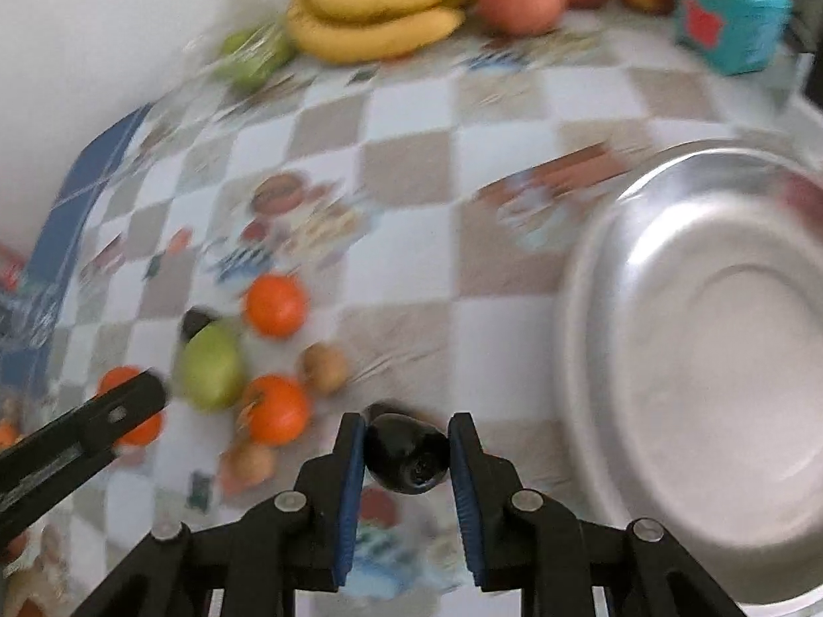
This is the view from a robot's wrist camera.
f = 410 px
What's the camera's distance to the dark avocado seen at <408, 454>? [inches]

4.3 in

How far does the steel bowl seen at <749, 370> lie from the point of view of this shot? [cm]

14.8 cm

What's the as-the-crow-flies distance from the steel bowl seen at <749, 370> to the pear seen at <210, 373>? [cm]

28.7 cm

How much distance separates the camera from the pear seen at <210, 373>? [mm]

207 mm

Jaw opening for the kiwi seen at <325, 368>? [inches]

1.0 in

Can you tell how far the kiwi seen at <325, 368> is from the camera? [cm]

19.8 cm

